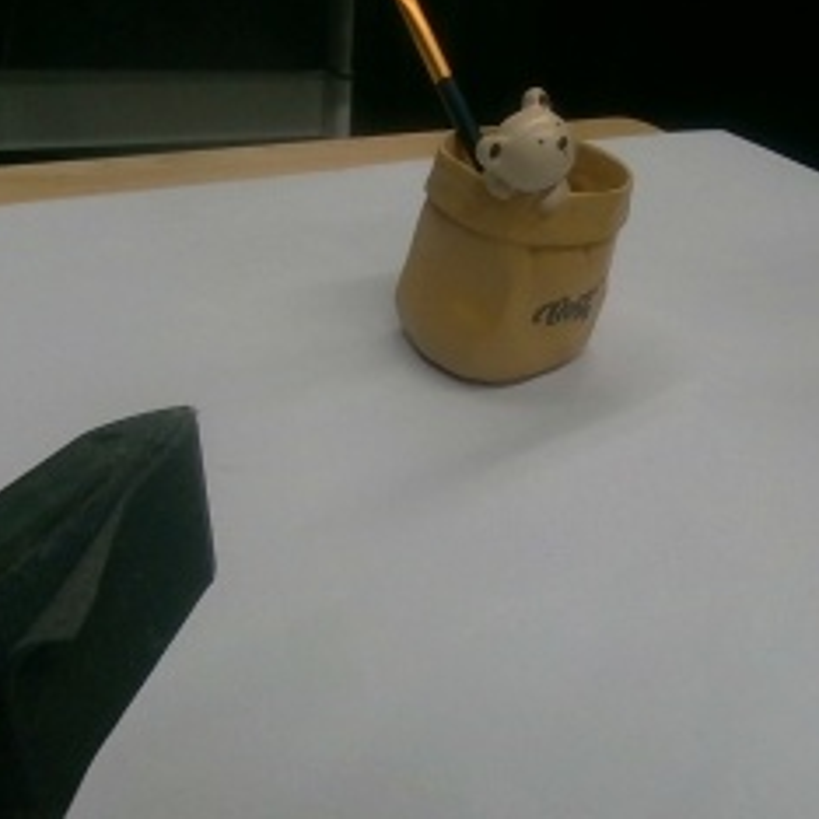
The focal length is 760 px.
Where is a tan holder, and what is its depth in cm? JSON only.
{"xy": [502, 285], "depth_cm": 27.0}
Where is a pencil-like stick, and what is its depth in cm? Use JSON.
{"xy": [425, 40], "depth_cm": 27.4}
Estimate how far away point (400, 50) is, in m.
1.794
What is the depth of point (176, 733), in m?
0.165
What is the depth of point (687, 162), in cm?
59.4
